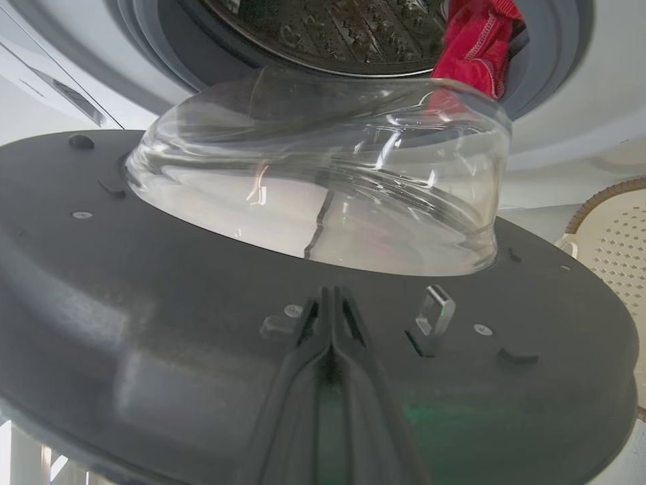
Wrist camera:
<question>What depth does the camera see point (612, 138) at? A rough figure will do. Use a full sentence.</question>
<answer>Point (612, 138) has a depth from the camera of 29cm.</answer>
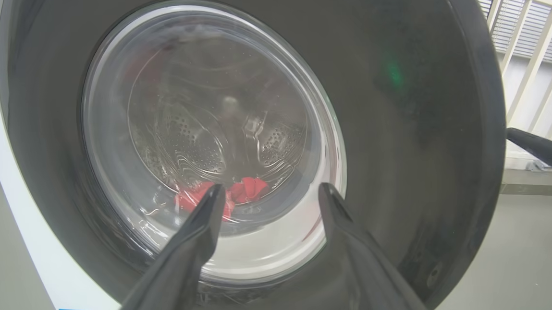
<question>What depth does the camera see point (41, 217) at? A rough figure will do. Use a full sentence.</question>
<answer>Point (41, 217) has a depth from the camera of 32cm.</answer>
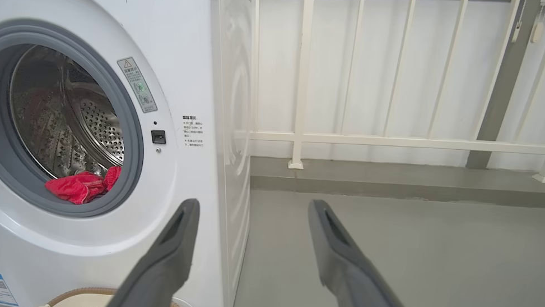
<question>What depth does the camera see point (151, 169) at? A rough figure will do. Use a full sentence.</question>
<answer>Point (151, 169) has a depth from the camera of 44cm.</answer>
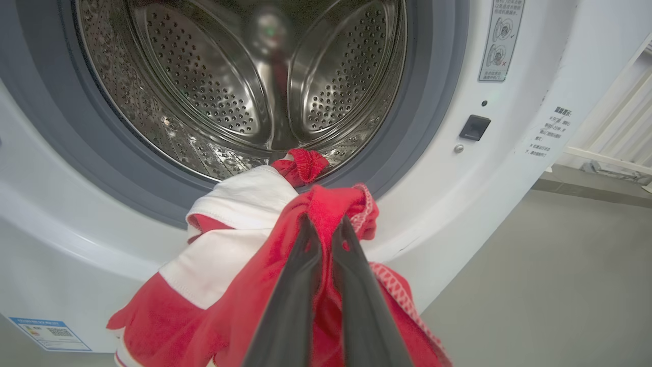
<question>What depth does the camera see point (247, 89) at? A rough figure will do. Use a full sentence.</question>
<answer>Point (247, 89) has a depth from the camera of 51cm.</answer>
